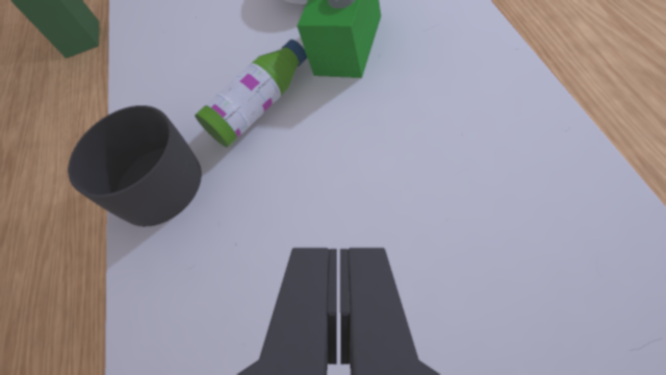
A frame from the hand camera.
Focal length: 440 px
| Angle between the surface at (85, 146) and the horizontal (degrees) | 89° |
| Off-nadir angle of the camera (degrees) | 33° |
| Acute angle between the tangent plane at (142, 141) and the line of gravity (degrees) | 4° |
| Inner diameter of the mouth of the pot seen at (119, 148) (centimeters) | 10.6 cm |
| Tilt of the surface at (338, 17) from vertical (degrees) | 90° |
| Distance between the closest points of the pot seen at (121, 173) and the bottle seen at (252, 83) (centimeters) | 2.6 cm |
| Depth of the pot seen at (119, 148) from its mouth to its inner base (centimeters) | 6.7 cm |
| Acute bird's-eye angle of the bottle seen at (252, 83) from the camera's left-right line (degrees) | 49° |
